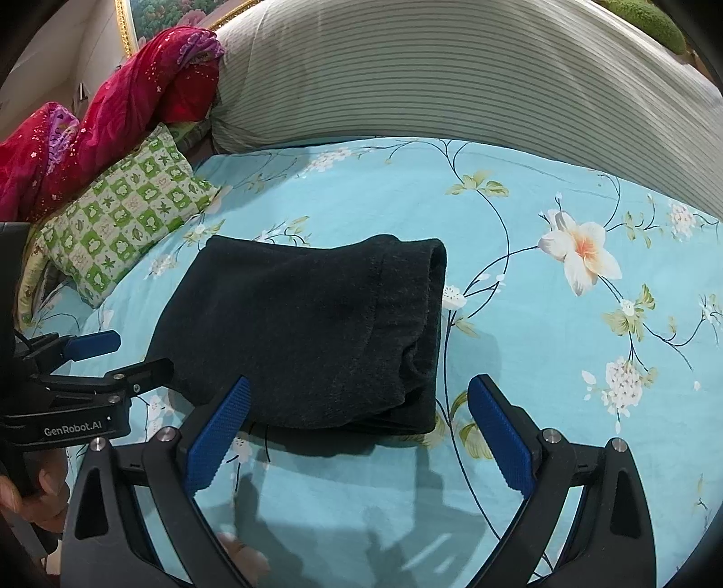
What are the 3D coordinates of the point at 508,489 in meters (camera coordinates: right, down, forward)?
(0.091, 0.116, 0.122)

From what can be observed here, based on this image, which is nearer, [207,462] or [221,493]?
[207,462]

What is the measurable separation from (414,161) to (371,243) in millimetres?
216

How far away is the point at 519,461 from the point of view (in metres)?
0.065

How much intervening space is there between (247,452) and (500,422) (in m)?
0.166

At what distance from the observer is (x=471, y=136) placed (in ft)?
1.040

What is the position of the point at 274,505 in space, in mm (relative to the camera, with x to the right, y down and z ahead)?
(-55, 134, 138)

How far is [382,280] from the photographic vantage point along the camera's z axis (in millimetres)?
151

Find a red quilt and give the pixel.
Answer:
(114, 113)

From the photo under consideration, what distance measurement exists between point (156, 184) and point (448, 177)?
47.4 centimetres

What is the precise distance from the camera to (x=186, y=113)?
1.237 feet

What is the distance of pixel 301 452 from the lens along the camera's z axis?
0.536 ft

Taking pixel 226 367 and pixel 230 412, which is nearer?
pixel 230 412

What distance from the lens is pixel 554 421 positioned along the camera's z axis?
140mm

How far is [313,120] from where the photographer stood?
0.399m

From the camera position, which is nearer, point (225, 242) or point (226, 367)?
point (226, 367)

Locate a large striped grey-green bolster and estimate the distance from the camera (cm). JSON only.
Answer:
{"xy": [452, 78], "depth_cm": 26.5}

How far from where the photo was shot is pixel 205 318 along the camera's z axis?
7.64 inches

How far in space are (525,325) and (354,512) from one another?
0.182 m
